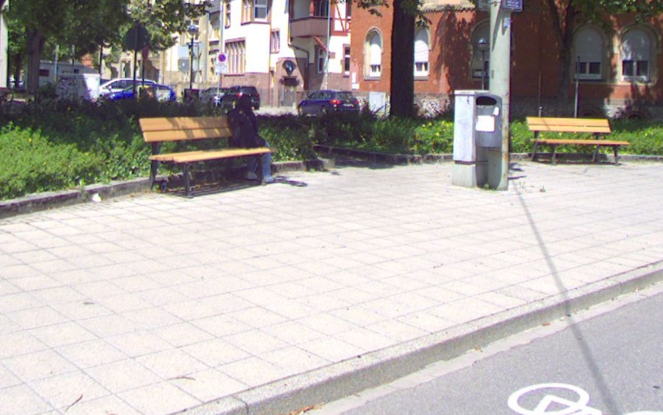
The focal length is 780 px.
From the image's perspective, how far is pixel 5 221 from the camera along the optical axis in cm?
646

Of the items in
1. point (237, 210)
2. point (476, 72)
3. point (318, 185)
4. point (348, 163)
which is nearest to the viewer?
point (237, 210)

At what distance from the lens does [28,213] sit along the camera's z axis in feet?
22.9

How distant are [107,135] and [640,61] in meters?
33.4

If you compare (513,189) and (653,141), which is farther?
(653,141)

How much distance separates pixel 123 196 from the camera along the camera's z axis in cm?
819

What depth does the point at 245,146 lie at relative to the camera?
32.5ft

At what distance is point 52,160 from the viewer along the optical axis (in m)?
7.82

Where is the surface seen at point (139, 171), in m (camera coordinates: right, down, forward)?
(-2.26, -0.38, 8.97)

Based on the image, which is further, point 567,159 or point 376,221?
point 567,159

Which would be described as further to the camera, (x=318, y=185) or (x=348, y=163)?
(x=348, y=163)

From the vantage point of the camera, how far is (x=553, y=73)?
37.6 m

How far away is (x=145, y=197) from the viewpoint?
8231mm

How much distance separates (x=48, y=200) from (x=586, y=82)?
34019mm

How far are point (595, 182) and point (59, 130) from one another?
26.6ft

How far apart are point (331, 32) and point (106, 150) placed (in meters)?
47.1

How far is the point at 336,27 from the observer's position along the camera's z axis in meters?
54.8

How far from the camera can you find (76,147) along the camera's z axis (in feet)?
27.8

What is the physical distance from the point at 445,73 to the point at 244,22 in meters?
27.5

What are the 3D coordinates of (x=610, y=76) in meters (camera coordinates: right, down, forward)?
(12.55, -5.86, 37.65)

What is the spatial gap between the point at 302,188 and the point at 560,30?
27053mm

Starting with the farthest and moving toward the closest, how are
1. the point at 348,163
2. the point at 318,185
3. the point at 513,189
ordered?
1. the point at 348,163
2. the point at 513,189
3. the point at 318,185

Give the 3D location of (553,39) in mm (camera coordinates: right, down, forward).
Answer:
(10067, -7532, 37352)
